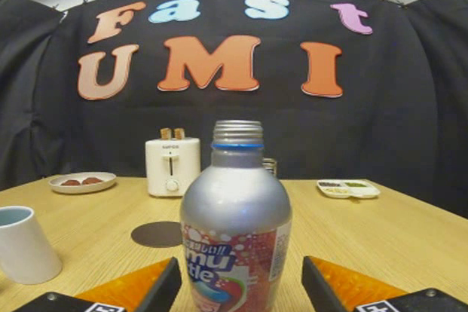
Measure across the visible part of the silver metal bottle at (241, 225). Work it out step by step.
True size ≈ 6.9 cm
Opposite edges: (181, 225), (290, 225)
Size in pixels = 290 − 181 = 109 px
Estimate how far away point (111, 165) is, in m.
0.876
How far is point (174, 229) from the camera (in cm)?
39.8
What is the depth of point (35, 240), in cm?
18.4
